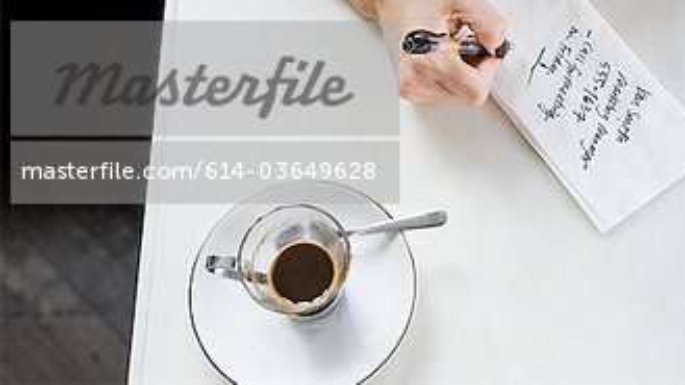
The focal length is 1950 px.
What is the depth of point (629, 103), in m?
1.347
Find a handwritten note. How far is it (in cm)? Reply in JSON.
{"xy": [584, 90], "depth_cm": 135.2}
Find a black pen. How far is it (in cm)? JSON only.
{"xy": [448, 44], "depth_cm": 133.3}
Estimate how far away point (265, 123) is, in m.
1.357
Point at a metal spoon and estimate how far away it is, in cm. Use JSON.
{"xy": [402, 223], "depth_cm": 129.5}
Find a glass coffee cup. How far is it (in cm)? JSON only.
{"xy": [290, 261], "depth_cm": 128.3}
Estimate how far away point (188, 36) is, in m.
1.384
